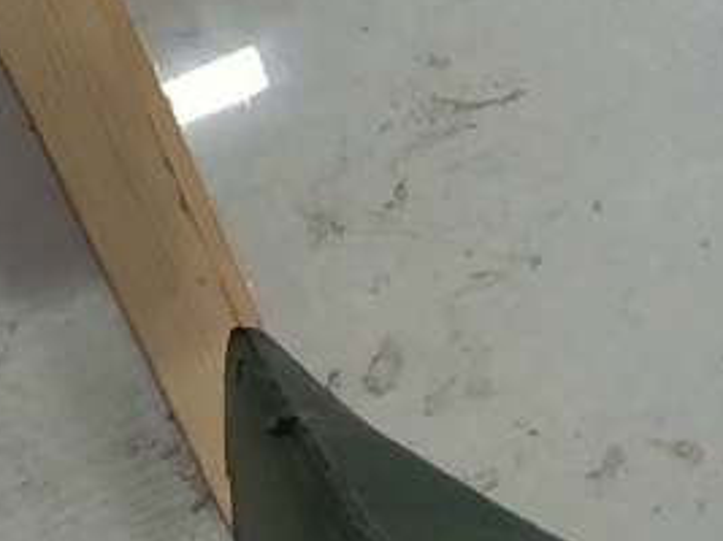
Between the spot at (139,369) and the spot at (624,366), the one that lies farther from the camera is the spot at (624,366).
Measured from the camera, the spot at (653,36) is 20.9 centimetres away.
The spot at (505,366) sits 22.4 centimetres from the camera.
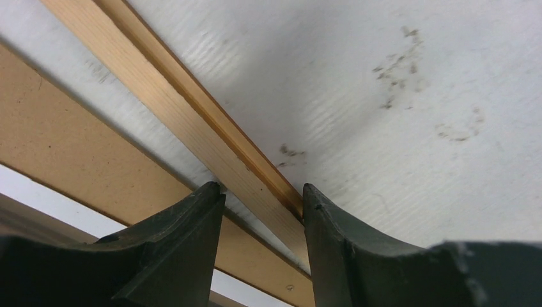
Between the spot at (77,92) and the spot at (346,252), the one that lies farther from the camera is the spot at (77,92).
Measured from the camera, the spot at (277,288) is 18.1 centimetres away.
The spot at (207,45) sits 12.4 centimetres from the camera.
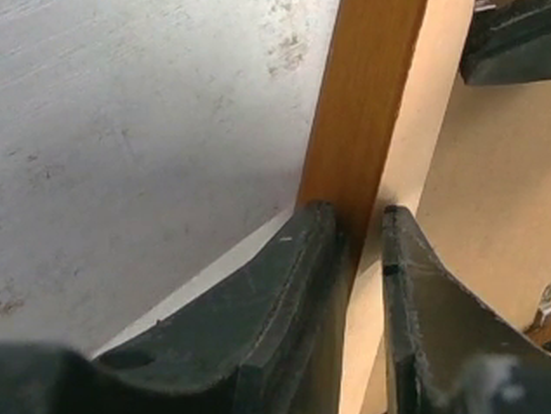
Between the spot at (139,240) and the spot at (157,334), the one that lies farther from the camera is the spot at (139,240).
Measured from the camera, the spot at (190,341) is 8.2 centimetres away.
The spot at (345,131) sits 14.4 centimetres from the camera.
